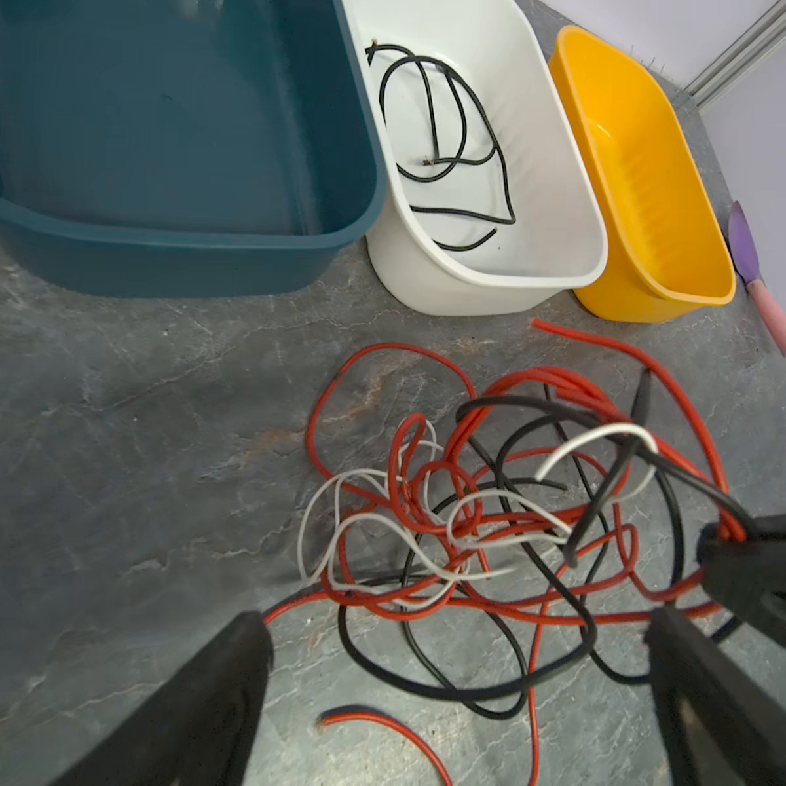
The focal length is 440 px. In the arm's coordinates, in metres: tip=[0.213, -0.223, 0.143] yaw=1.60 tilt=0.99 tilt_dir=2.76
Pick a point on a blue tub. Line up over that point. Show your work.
Blue tub: pixel (154, 137)
Where the gripper would land: (289, 618)
Gap right in the picture ≈ -0.097 m
Gap up in the picture ≈ 0.211 m
Picture right, in the arm's axes = (cos(yaw), sin(yaw)) = (cos(1.60), sin(1.60)) = (-0.029, 1.000)
Picture up, in the arm's axes = (-sin(yaw), cos(yaw)) = (-1.000, -0.029)
Move = gap right × picture right + gap up × picture up = -0.097 × (-0.029, 1.000) + 0.211 × (-1.000, -0.029) = (-0.208, -0.103) m
New position = tip + move = (0.213, -0.223) + (-0.208, -0.103) = (0.005, -0.326) m
Distance to move = √((-0.208)² + (-0.103)²) = 0.232 m
Lined up before the move (within 0.02 m)? 0.232 ≥ 0.02, so no
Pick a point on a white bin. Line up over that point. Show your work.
White bin: pixel (543, 257)
Where the gripper would land: (289, 618)
Gap right in the picture ≈ 0.153 m
Gap up in the picture ≈ 0.230 m
Picture right, in the arm's axes = (cos(yaw), sin(yaw)) = (cos(1.60), sin(1.60)) = (-0.029, 1.000)
Picture up, in the arm's axes = (-sin(yaw), cos(yaw)) = (-1.000, -0.029)
Move = gap right × picture right + gap up × picture up = 0.153 × (-0.029, 1.000) + 0.230 × (-1.000, -0.029) = (-0.234, 0.146) m
New position = tip + move = (0.213, -0.223) + (-0.234, 0.146) = (-0.021, -0.077) m
Distance to move = √((-0.234)² + 0.146²) = 0.276 m
Lined up before the move (within 0.02 m)? 0.276 ≥ 0.02, so no
